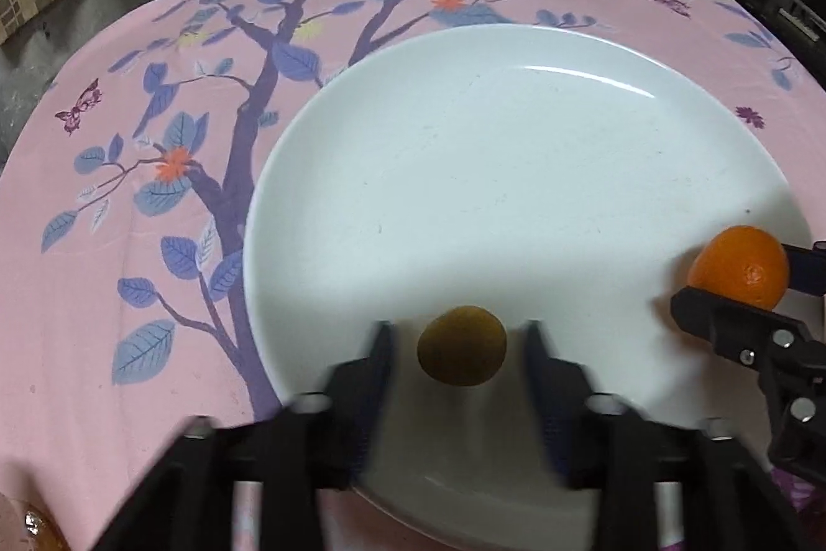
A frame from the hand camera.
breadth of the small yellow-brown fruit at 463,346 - 27 mm
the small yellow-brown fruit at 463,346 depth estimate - 109 mm
